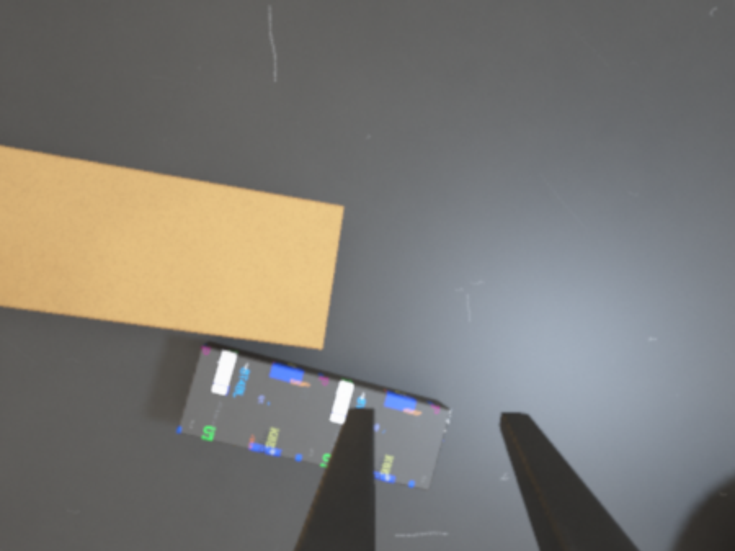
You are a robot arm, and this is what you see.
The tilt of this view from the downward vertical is 9°.
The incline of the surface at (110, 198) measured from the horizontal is 0°.
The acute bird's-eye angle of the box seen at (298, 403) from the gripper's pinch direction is 14°.
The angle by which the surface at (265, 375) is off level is 0°.
